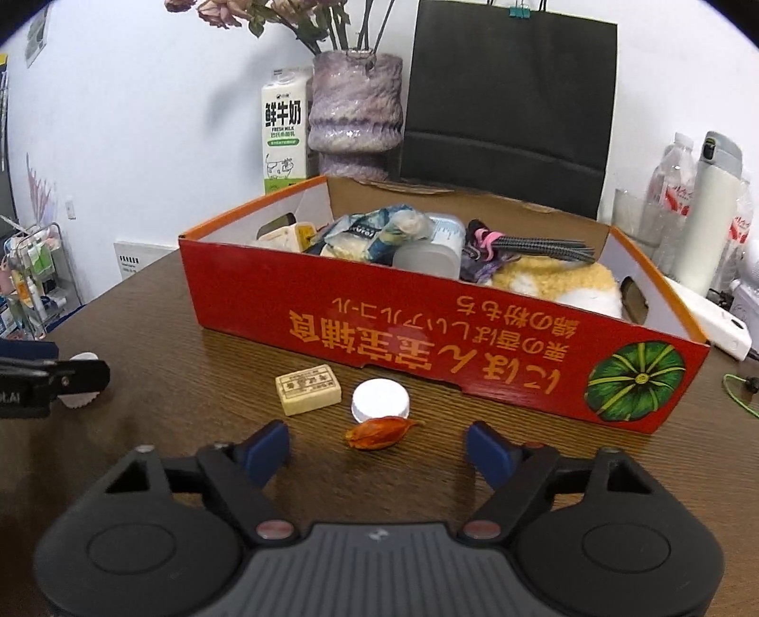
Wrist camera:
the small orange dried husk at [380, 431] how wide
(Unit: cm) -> I'd estimate 1.4 centimetres.
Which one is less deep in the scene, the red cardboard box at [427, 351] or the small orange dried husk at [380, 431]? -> Should be the small orange dried husk.
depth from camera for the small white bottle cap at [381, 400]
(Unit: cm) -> I'd estimate 17.8 centimetres.
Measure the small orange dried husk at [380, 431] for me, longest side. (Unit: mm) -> Estimated 31 millimetres.
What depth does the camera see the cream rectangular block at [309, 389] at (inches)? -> The cream rectangular block at [309, 389] sits about 7.0 inches away.
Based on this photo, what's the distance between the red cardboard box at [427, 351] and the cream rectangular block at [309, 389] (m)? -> Estimated: 0.064 metres.
